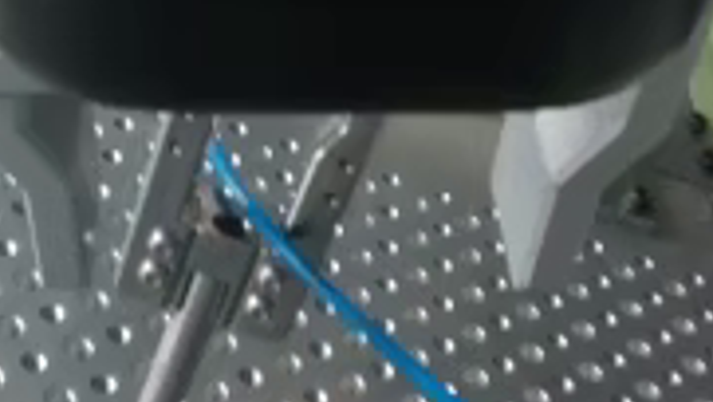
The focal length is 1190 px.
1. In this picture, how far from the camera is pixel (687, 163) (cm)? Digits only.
53.5
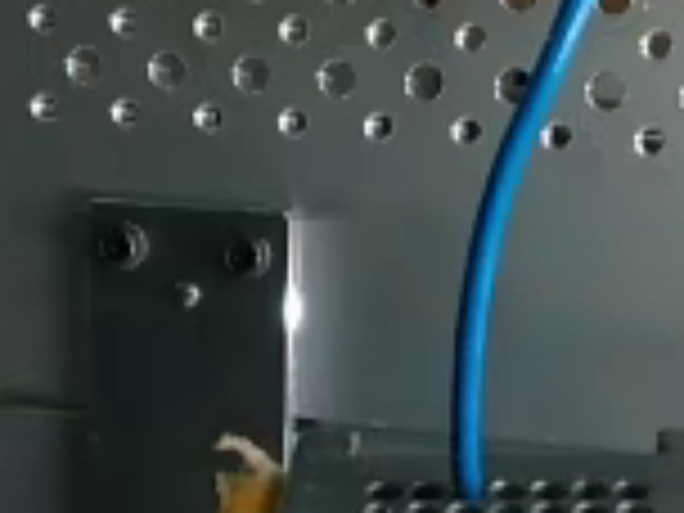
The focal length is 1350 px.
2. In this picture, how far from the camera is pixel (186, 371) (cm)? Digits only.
31.7
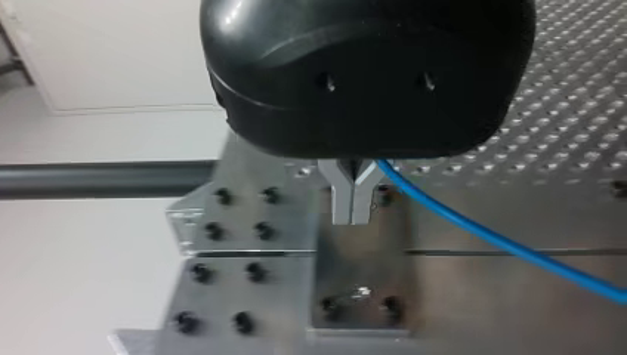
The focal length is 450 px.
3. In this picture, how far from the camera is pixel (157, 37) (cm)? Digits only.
141.7
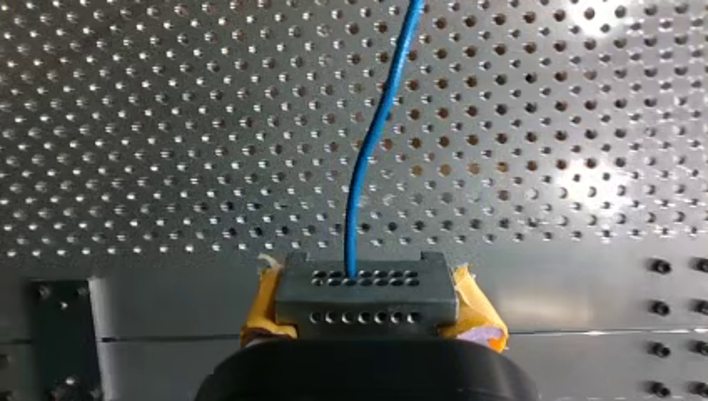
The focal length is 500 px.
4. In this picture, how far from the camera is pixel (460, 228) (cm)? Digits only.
36.1
